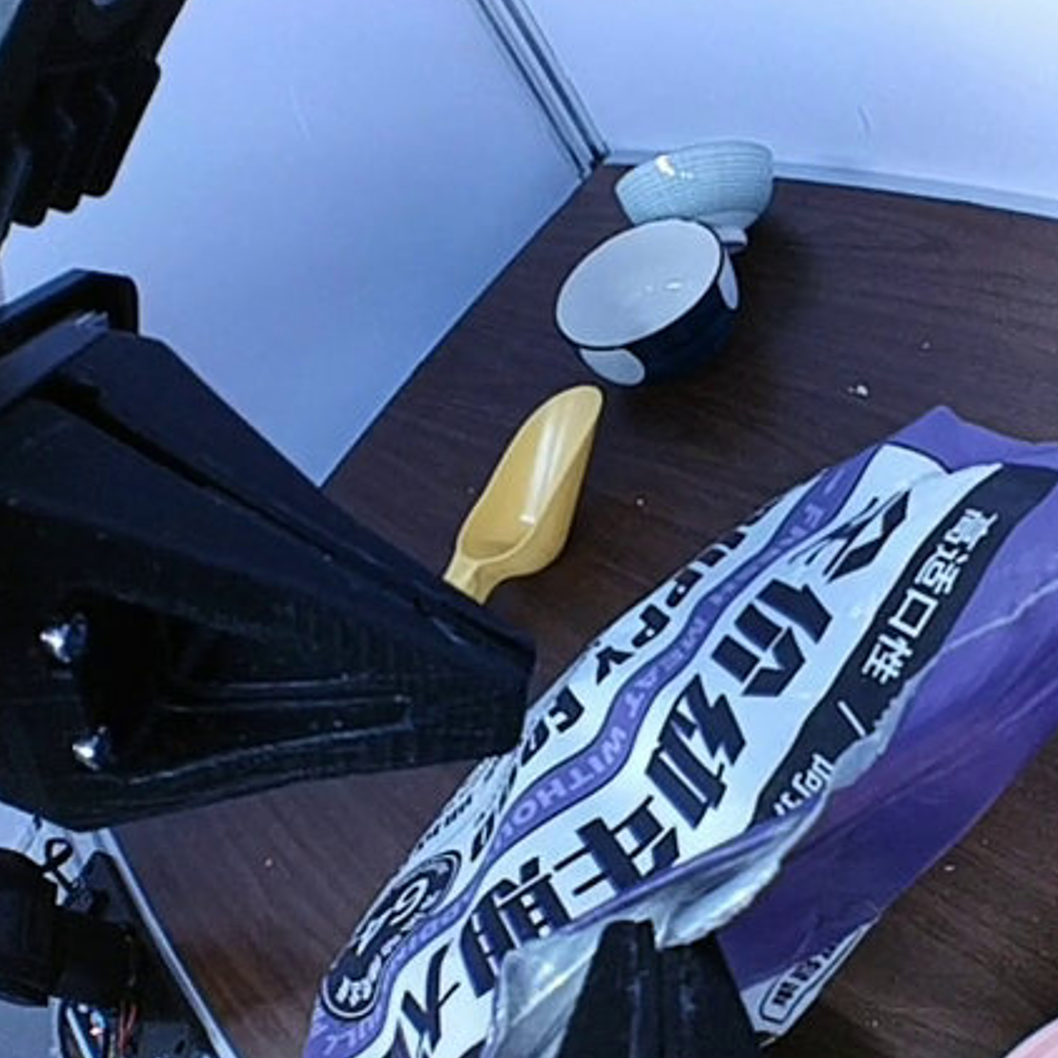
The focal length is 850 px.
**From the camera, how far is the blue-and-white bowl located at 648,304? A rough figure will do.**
~49 centimeters.

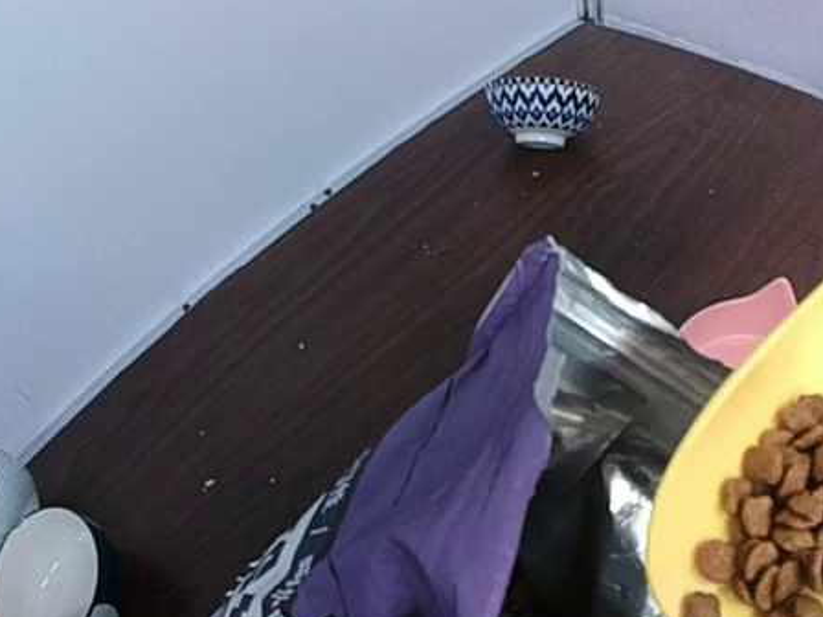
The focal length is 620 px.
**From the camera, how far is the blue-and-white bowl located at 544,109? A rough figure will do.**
~54 centimeters.

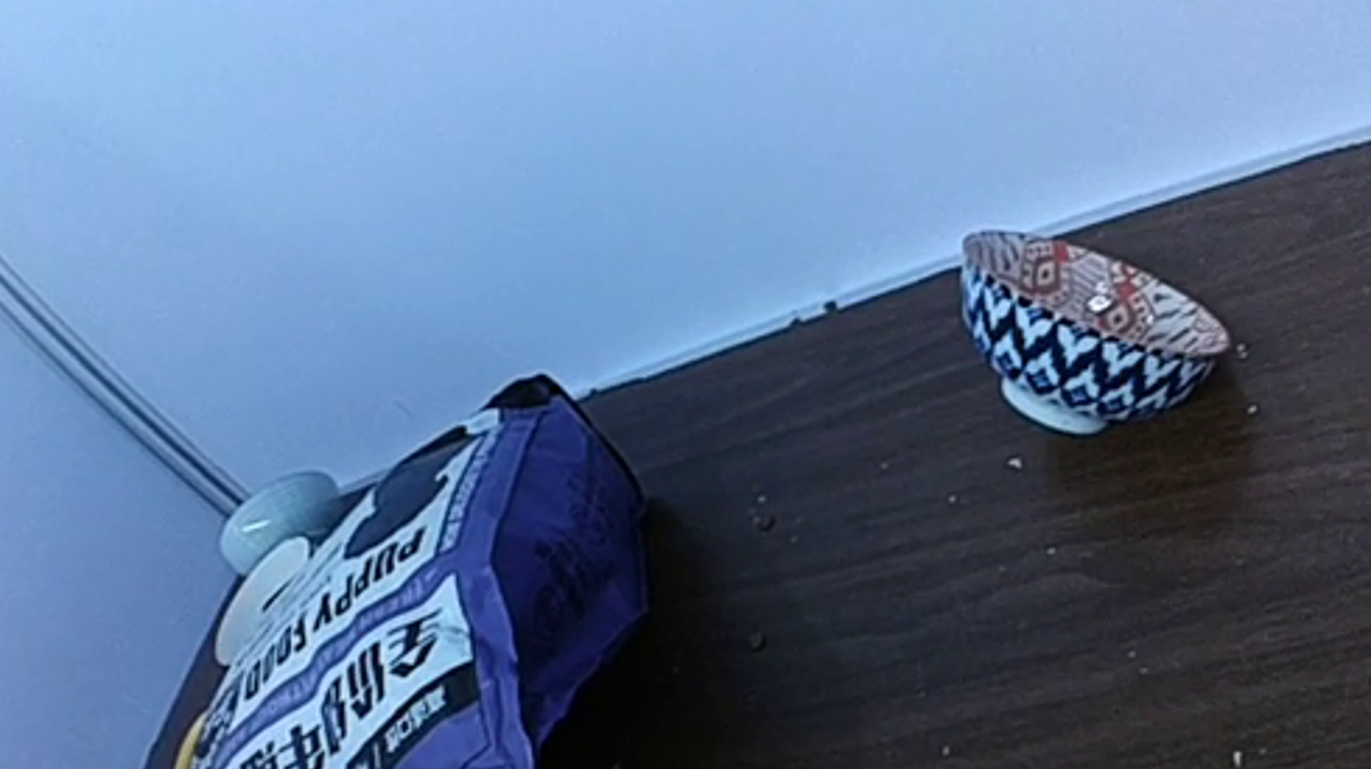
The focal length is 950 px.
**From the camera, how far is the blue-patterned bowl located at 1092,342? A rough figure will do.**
~32 centimeters.

